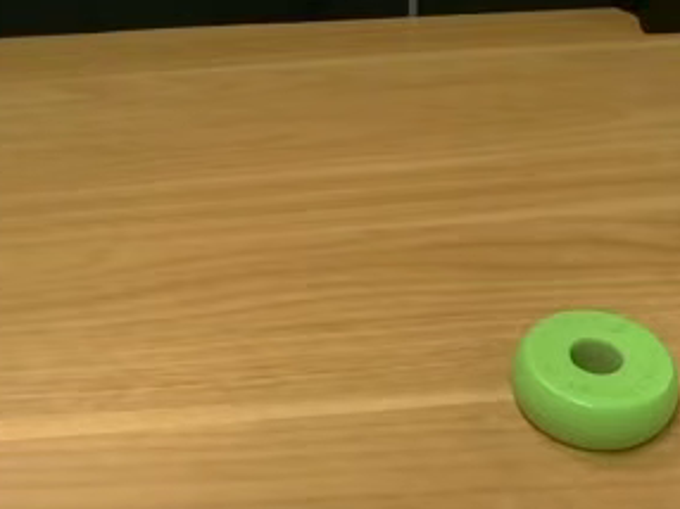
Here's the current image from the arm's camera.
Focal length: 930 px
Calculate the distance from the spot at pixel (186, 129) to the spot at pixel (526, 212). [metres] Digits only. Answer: 0.182
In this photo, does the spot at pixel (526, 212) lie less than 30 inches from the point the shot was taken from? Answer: Yes
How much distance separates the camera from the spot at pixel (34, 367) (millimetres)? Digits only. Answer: 332
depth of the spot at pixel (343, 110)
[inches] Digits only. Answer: 19.6
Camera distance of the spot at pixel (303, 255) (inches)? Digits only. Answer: 15.3
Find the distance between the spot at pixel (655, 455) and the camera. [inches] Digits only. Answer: 11.7
